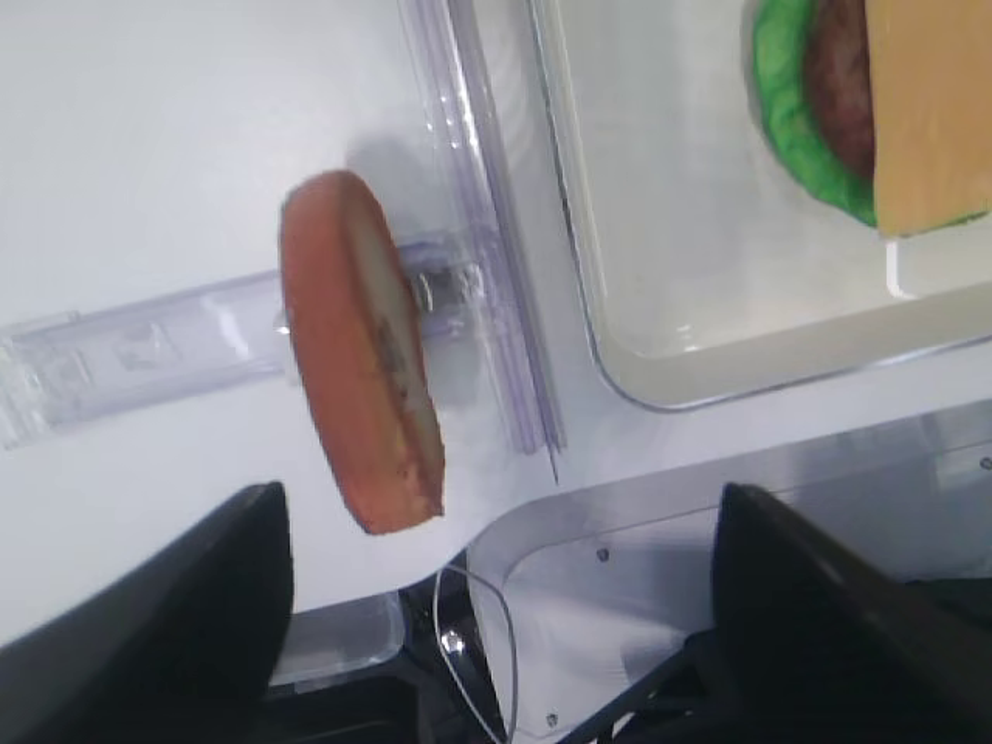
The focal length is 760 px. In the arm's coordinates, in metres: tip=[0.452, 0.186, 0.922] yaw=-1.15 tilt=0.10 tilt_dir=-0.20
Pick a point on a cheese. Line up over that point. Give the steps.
Cheese: pixel (932, 47)
Going straight down, the gripper lands at: (471, 300)
Error right in the picture ≈ 0.114 m
Error up in the picture ≈ 0.076 m
Picture right, in the arm's axes = (cos(yaw), sin(yaw)) = (cos(-1.15), sin(-1.15)) = (0.408, -0.913)
Picture up, in the arm's axes = (-sin(yaw), cos(yaw)) = (0.913, 0.408)
Move = error right × picture right + error up × picture up = 0.114 × (0.408, -0.913) + 0.076 × (0.913, 0.408) = (0.116, -0.073) m
New position = tip + move = (0.452, 0.186) + (0.116, -0.073) = (0.568, 0.113) m
Distance to move = √(0.116² + (-0.073)²) = 0.137 m
Lined up already (within 0.02 m)? 0.137 ≥ 0.02, so no
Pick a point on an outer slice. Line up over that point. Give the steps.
Outer slice: pixel (349, 298)
Going straight down, the gripper lands at: (471, 300)
Error right in the picture ≈ -0.029 m
Error up in the picture ≈ 0.023 m
Picture right, in the arm's axes = (cos(yaw), sin(yaw)) = (cos(-1.15), sin(-1.15)) = (0.408, -0.913)
Picture up, in the arm's axes = (-sin(yaw), cos(yaw)) = (0.913, 0.408)
Move = error right × picture right + error up × picture up = -0.029 × (0.408, -0.913) + 0.023 × (0.913, 0.408) = (0.009, 0.036) m
New position = tip + move = (0.452, 0.186) + (0.009, 0.036) = (0.461, 0.222) m
Distance to move = √(0.009² + 0.036²) = 0.037 m
Lined up already (within 0.02 m)? 0.037 ≥ 0.02, so no
